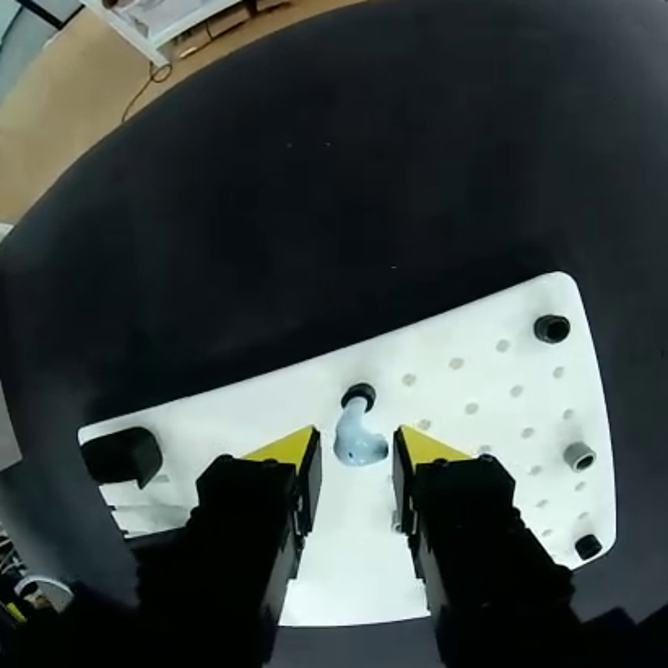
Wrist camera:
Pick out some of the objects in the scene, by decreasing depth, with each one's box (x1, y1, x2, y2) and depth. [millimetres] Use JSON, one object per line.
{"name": "white perforated board", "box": [80, 273, 616, 626], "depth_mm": 127}
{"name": "black cylindrical cap", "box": [533, 315, 570, 345], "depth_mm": 117}
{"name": "black cylindrical cap", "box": [575, 535, 603, 561], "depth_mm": 112}

